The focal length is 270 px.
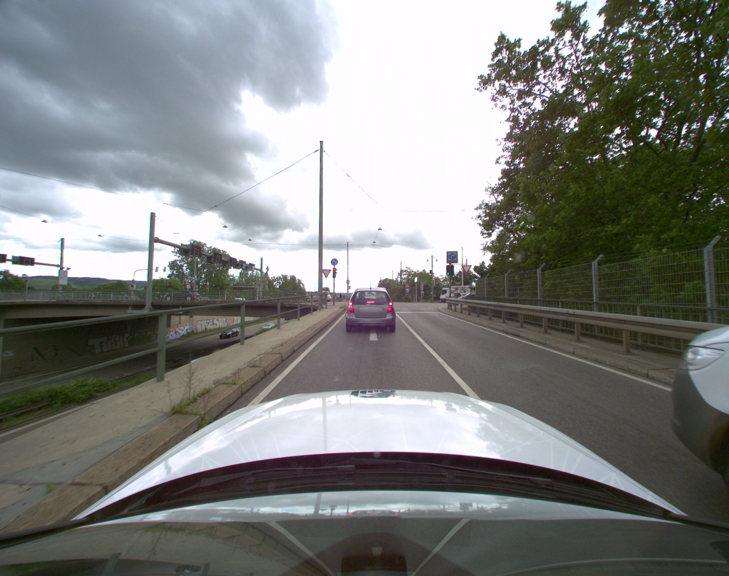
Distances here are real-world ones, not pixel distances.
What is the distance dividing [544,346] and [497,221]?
556 inches

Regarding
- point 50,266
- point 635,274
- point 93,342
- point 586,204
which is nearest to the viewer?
point 635,274

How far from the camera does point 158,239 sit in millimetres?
24421

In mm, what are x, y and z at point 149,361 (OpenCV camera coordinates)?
(-24670, 8278, 30613)

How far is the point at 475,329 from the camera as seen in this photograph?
401 inches

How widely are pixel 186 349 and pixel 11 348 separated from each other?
15.2 m

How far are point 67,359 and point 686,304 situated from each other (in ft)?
156

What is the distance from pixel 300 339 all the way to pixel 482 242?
23.9m

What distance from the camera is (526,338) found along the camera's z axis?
8.25 meters

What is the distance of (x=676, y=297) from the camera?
19.3ft

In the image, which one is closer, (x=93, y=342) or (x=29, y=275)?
(x=93, y=342)

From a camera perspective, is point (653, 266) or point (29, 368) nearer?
point (653, 266)

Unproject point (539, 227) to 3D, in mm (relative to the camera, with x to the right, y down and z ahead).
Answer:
(7422, -2559, 11909)

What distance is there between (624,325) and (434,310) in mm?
14896

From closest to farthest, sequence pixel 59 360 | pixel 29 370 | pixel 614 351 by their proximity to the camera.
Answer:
pixel 614 351, pixel 29 370, pixel 59 360

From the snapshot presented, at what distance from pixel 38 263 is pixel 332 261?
52390 mm

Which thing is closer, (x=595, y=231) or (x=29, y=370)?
(x=595, y=231)

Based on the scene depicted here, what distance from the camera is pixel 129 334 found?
3849 centimetres

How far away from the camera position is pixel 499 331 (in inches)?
384

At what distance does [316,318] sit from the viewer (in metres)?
12.1

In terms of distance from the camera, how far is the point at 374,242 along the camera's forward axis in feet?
132

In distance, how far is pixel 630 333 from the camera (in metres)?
6.30

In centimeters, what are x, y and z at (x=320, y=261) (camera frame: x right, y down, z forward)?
(-338, -169, 1881)
